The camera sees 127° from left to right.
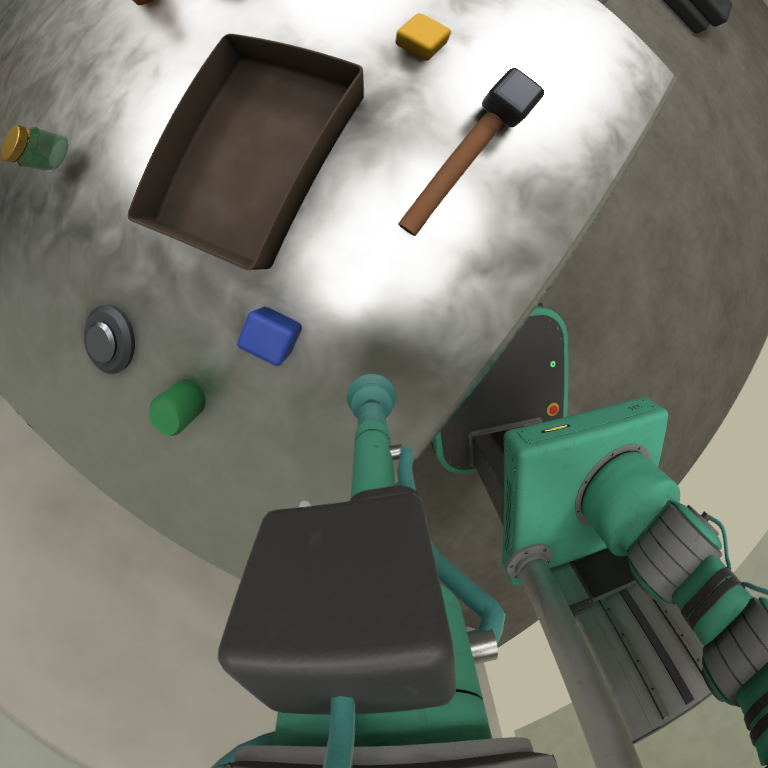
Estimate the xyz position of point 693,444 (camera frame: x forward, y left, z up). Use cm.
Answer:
(153.2, -192.3, -37.6)

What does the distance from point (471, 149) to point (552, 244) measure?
0.138m

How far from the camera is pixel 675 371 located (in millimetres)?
1365

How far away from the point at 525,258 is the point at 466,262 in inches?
2.70

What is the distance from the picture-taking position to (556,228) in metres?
0.329

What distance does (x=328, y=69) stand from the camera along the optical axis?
9.37 inches

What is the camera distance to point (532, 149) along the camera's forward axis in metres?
0.299

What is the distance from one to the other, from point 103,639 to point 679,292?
2.828 m

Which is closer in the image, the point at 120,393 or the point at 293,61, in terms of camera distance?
the point at 293,61

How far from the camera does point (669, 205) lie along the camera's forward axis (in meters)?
1.092

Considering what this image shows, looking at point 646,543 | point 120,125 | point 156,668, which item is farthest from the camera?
point 156,668

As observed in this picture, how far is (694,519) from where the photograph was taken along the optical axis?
29.4 centimetres

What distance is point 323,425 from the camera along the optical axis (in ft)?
1.294

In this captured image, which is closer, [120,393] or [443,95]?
[443,95]

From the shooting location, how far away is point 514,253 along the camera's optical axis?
33.8cm

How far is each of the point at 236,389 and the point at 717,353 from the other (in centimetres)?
231.4

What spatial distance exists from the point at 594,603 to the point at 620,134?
72.9cm

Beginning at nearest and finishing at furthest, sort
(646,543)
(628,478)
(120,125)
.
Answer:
1. (120,125)
2. (646,543)
3. (628,478)

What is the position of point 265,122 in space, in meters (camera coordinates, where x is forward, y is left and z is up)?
(0.276, 0.124, 0.273)

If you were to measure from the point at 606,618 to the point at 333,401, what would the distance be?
1.914ft

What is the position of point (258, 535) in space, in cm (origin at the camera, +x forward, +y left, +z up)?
(5.6, 2.3, -2.7)

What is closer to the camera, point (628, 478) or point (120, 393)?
point (120, 393)

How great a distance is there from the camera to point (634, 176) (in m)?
1.058
